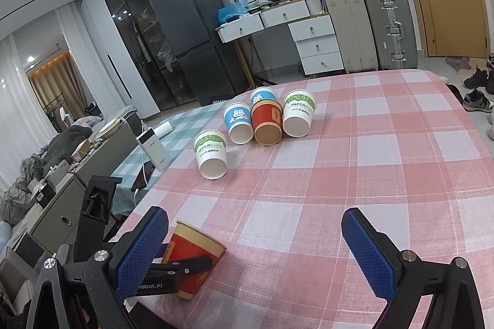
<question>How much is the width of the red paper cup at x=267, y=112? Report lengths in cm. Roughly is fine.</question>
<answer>6 cm</answer>
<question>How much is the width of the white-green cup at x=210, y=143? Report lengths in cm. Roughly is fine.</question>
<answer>6 cm</answer>
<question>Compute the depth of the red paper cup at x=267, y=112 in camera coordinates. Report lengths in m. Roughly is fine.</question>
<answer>0.43 m</answer>
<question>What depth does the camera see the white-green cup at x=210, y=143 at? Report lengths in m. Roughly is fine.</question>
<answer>0.41 m</answer>
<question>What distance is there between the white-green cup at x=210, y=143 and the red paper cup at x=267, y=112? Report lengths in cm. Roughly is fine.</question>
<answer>13 cm</answer>
